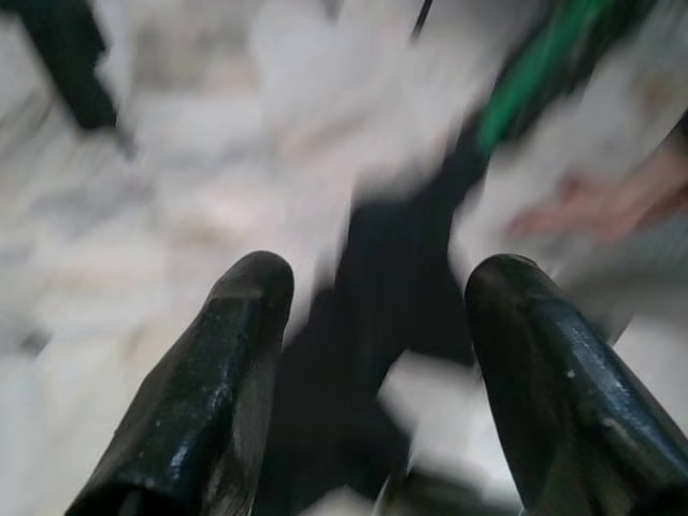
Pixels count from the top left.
[request] depth from camera for the point at x=47, y=274
No need to be exact.
[reply] roughly 884mm
[request] Say whether the point at x=201, y=321 sits closer to the lens than the point at x=75, y=299 does.
[reply] yep
[request] How far is the point at x=125, y=195 from me, looking through this camera? No need to be exact.
[reply] roughly 949mm
[request] Tell which is farther away: the point at x=95, y=342 or the point at x=221, y=172.
[reply] the point at x=221, y=172
